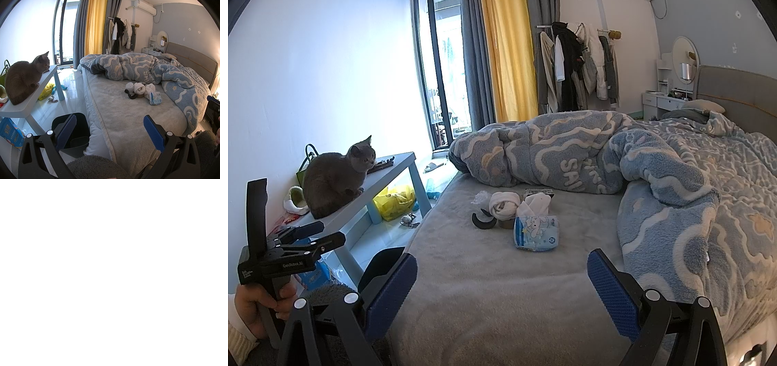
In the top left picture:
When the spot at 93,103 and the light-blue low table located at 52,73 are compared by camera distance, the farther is the light-blue low table located at 52,73.
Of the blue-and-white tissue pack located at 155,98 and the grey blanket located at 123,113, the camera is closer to the grey blanket.
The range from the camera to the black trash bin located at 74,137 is 0.572 meters.
